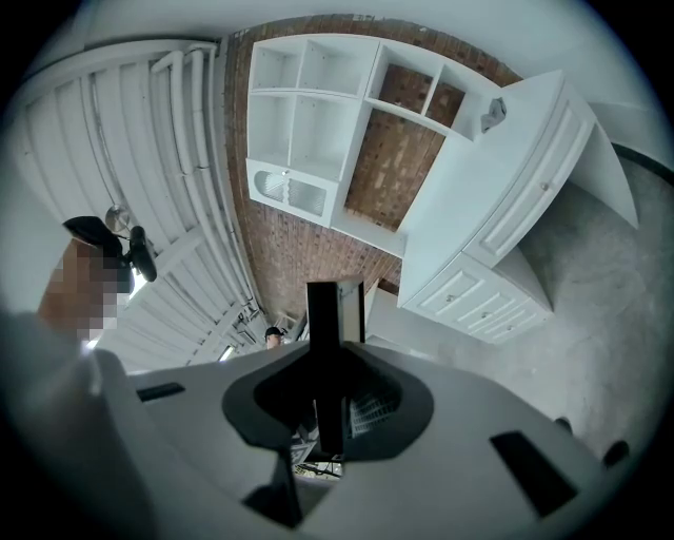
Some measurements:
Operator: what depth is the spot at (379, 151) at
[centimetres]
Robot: Approximately 55.2 cm.
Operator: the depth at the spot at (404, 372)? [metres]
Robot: Approximately 0.062 m.
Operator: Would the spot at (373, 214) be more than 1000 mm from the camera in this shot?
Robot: No.
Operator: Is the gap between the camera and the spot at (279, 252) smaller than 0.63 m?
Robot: No.
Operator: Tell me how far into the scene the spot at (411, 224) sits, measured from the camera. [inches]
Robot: Approximately 27.1 in.
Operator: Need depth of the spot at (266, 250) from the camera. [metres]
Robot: Approximately 1.294 m.
